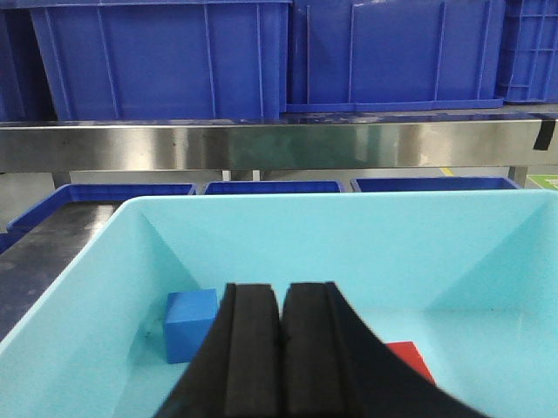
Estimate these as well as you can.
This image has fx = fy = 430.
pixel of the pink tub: Not in frame.
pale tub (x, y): (79,297)
